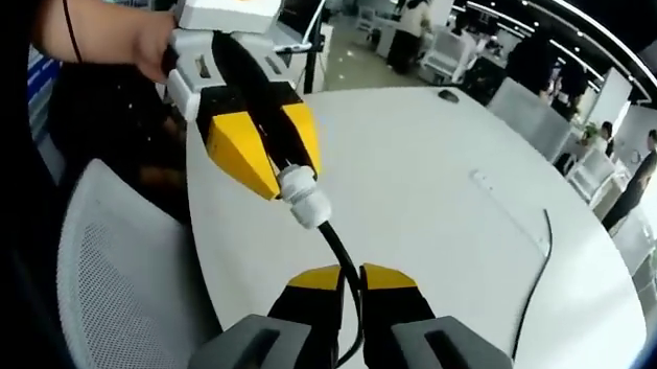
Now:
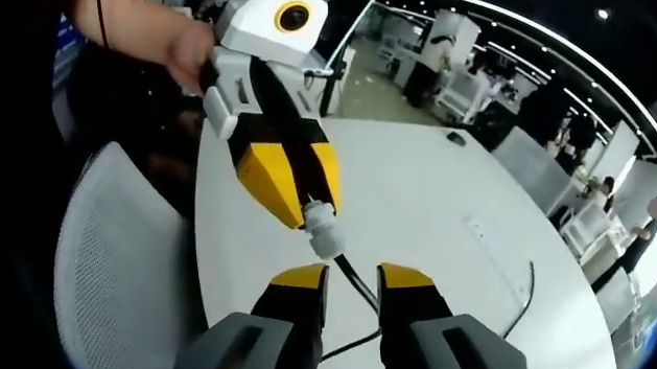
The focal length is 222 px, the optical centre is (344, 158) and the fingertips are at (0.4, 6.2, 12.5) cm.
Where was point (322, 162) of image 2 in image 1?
[295, 124]
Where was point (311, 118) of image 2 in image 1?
[281, 81]
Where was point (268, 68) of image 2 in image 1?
[233, 40]
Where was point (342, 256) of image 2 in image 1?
[326, 224]
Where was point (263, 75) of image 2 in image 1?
[227, 48]
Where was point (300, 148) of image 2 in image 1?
[269, 113]
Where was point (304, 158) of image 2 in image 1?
[274, 122]
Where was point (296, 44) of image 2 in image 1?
[257, 10]
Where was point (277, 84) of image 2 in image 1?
[242, 53]
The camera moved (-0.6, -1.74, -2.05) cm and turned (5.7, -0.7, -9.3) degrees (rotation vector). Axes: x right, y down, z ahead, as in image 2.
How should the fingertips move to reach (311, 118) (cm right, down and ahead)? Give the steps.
Match in image 1: (281, 81)
Lens distortion: too large to triangulate
Depth ≈ 15.4 cm
Right of the camera = (x − centre x) × depth / focal length = (311 − 344) × 15.4 / 222 = -2.3 cm
Down from the camera = (y − centre y) × depth / focal length = (118 − 158) × 15.4 / 222 = -2.8 cm
From the fingertips = (right, down, depth) − fingertips = (-2.3, -2.8, 15.4) − (0.4, 6.2, 12.5) = (-2.7, -9.0, 2.9) cm
Would the fingertips close on that exact spot? no
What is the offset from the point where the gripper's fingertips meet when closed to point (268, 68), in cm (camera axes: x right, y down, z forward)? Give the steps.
Match in image 1: (233, 40)
Lens distortion: too large to triangulate
Depth ≈ 15.2 cm
Right of the camera ≈ -5.8 cm
Down from the camera ≈ -6.9 cm
From the fingertips = (right, down, depth) − fingertips = (-5.8, -6.9, 15.2) − (0.4, 6.2, 12.5) = (-6.2, -13.1, 2.7) cm
Would the fingertips close on that exact spot? no
